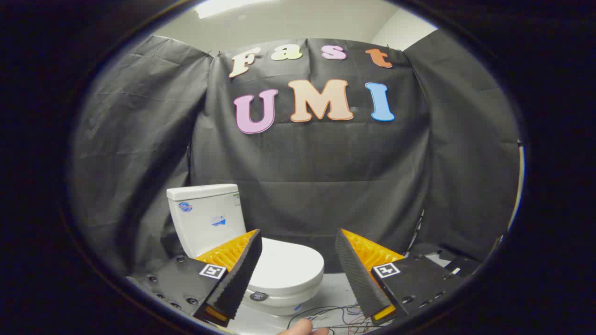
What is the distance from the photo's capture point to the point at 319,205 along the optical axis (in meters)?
0.81

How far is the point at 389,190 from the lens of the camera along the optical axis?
0.77 metres

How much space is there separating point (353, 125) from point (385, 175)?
36.9cm

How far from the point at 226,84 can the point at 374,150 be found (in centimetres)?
113.0

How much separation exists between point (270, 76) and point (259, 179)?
743 mm

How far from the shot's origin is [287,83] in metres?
0.79

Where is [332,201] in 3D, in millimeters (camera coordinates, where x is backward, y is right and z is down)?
(-802, 187, 210)

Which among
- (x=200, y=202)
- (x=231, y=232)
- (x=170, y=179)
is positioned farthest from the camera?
(x=170, y=179)

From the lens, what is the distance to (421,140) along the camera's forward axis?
0.74 m

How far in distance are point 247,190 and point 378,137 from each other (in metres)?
0.83

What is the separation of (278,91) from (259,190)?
67.4cm

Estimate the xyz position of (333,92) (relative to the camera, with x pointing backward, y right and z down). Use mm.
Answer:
(-755, 192, -487)

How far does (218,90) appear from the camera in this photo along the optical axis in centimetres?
89.5

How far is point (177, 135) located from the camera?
2.510 ft

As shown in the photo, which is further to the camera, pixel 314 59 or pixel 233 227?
pixel 314 59

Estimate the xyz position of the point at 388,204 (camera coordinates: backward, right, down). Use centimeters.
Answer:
(-75.9, 52.4, 24.3)

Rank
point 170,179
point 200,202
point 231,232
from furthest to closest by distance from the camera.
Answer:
point 170,179 > point 231,232 > point 200,202

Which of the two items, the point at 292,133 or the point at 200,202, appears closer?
the point at 200,202

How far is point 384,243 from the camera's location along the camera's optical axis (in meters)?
0.74

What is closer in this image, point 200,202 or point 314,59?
point 200,202

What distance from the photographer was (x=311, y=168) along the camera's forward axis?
2.692ft

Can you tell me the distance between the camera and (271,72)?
806mm

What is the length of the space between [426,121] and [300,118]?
851 mm
